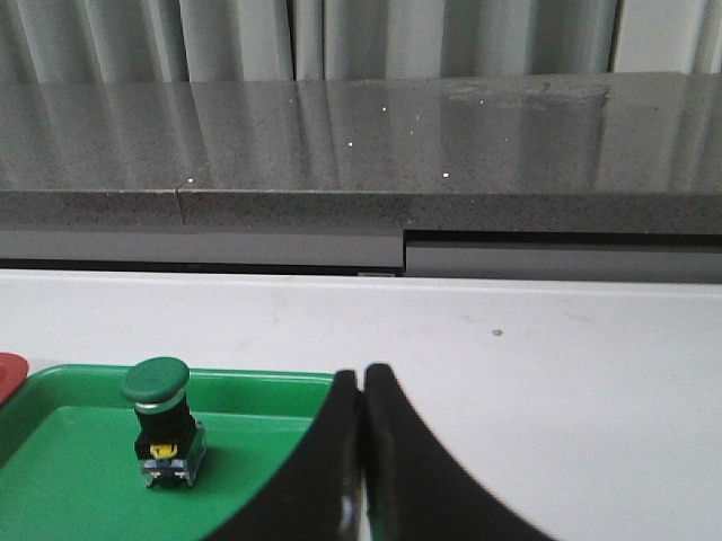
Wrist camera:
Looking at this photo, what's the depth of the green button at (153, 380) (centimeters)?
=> approximately 32 cm
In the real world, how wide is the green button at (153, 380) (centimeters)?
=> approximately 4 cm
